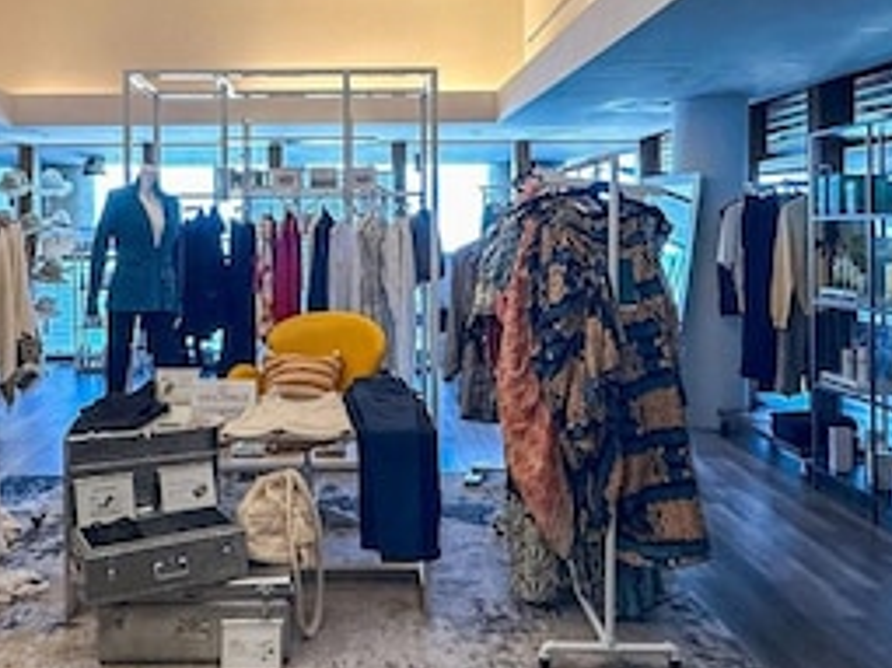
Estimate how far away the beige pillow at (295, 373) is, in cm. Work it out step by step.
Edges: (258, 376), (342, 378)
True size ~ 35.7 cm
Apparent size = sqrt((342 - 258)**2 + (378 - 376)**2) = 84 px
Focal length ~ 950 px
Distance = focal length * true size / apparent size = 950 * 35.7 / 84 = 403.8 cm
